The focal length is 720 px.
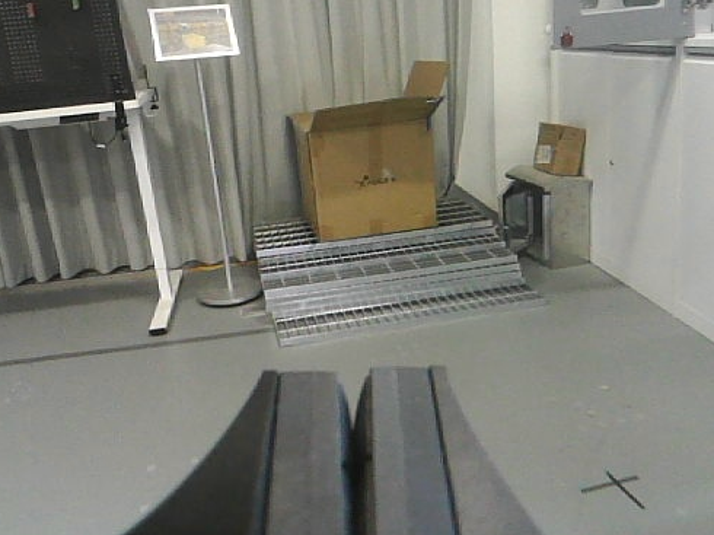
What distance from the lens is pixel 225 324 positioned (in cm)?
265.8

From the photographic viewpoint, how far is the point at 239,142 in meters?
3.18

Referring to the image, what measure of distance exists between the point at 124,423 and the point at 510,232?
68.31 inches

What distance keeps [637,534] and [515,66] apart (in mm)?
2239

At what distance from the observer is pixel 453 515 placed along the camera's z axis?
0.278 feet

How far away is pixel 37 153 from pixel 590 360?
2337 mm

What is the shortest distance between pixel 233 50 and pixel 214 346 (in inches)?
41.86

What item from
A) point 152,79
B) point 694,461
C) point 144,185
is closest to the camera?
point 694,461

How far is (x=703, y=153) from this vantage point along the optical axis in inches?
83.71

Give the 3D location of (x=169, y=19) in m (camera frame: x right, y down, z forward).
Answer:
(-0.669, -0.887, 2.538)

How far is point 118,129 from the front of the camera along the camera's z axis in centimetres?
242.1

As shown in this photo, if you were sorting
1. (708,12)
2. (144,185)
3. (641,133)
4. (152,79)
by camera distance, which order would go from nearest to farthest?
(708,12)
(641,133)
(144,185)
(152,79)

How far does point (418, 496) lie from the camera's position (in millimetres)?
87

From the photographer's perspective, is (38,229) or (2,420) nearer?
(2,420)

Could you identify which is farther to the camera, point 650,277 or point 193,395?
point 650,277

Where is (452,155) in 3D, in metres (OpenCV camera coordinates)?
(0.449, -0.529, 3.361)

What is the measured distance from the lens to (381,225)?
2826mm

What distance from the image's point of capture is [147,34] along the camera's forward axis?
2961 millimetres

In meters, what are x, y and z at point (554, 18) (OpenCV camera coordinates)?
(0.592, -0.748, 2.138)

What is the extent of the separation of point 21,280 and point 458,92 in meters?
2.14

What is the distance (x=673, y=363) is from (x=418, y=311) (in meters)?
0.85

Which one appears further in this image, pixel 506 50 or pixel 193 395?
pixel 506 50

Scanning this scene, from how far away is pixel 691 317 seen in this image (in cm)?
233.4
